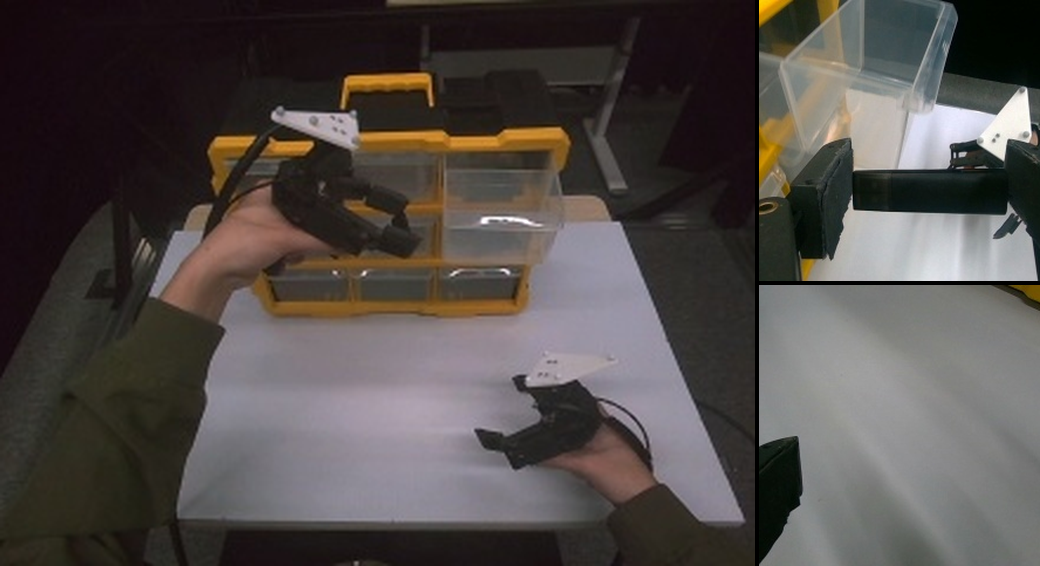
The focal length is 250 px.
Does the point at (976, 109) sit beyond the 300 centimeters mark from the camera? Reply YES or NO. NO.
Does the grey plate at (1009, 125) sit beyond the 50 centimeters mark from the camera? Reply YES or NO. NO.
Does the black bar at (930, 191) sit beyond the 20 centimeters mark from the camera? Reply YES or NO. NO.
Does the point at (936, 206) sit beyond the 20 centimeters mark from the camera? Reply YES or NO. NO.
